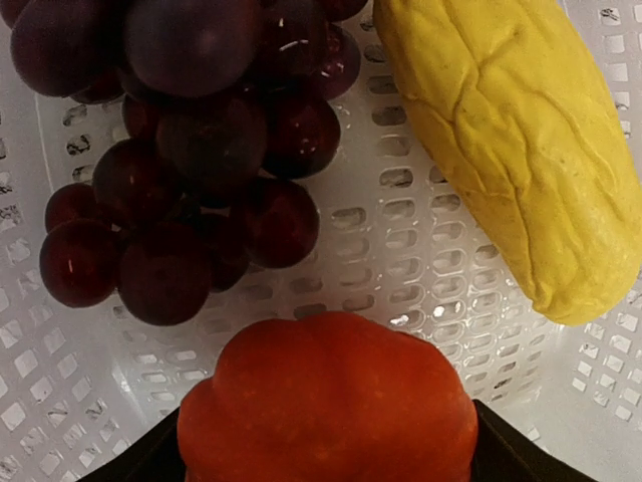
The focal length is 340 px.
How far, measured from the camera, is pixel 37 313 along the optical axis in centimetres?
8.0

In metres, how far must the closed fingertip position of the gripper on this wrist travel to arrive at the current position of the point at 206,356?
0.050

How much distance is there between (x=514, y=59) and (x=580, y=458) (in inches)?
6.31

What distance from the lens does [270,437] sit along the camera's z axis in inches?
2.38

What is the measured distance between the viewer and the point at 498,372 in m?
0.132

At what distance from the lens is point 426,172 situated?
0.099 meters

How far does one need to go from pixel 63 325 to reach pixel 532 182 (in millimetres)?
143

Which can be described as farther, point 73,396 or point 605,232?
point 73,396

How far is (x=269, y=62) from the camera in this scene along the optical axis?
2.02 inches

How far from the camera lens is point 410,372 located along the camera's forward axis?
0.073 m

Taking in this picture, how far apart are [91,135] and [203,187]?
0.066 meters

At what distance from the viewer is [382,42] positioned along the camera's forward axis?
67 mm

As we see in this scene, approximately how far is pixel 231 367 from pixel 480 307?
9.3cm

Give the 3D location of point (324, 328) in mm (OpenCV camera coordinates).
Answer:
(-1, 20, 82)

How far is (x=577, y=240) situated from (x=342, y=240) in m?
0.066

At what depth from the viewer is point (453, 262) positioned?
0.111 meters

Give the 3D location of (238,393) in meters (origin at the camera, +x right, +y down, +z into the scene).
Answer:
(-0.020, 0.032, 0.068)

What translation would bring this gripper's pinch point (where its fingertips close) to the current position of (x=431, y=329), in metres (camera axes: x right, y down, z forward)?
(0.038, -0.023, 0.026)

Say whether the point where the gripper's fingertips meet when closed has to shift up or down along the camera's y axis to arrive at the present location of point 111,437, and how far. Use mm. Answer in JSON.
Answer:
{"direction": "down", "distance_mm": 24}

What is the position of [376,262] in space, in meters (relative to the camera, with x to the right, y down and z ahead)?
(0.016, 0.005, 0.107)

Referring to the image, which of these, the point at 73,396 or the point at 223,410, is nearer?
the point at 223,410

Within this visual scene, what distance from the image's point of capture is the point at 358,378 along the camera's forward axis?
0.069 meters

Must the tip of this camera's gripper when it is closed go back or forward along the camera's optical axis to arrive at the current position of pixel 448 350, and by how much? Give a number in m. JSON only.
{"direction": "forward", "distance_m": 0.031}
